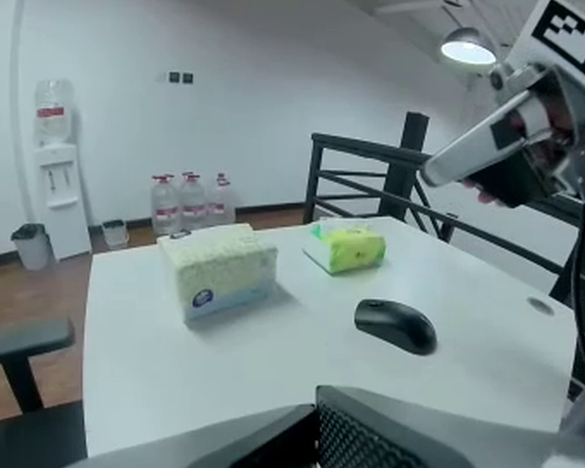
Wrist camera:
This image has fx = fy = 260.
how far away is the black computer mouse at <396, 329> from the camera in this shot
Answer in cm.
around 28.4 centimetres

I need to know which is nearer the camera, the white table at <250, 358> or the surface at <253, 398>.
the surface at <253, 398>

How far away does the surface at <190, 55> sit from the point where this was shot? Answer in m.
around 1.957 metres

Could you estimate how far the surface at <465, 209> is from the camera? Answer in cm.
around 286.8 centimetres

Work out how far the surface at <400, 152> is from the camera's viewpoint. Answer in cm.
around 112.5 centimetres

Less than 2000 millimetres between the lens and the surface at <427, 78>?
no

